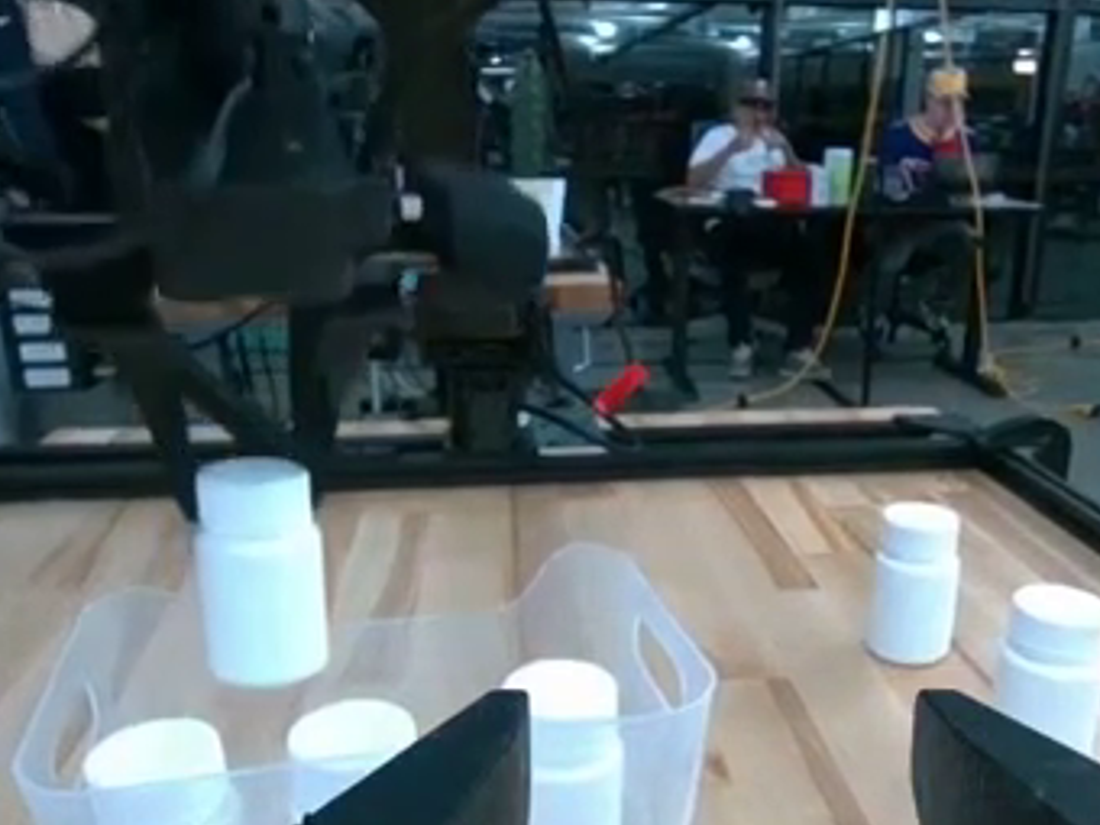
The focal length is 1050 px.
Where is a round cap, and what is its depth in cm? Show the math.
Position in the image: (250, 490)
Endpoints: (198, 498), (308, 498)
Size in pixels = 308 - 198 = 110 px
True size: about 3.4 cm
Distance from the camera = focal length * true size / size in pixels = 1050 * 3.4 / 110 = 32.5 cm
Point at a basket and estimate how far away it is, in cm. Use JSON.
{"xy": [590, 616], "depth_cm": 42.0}
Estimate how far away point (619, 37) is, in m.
4.053
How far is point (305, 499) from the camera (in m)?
0.349
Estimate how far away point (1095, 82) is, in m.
4.226
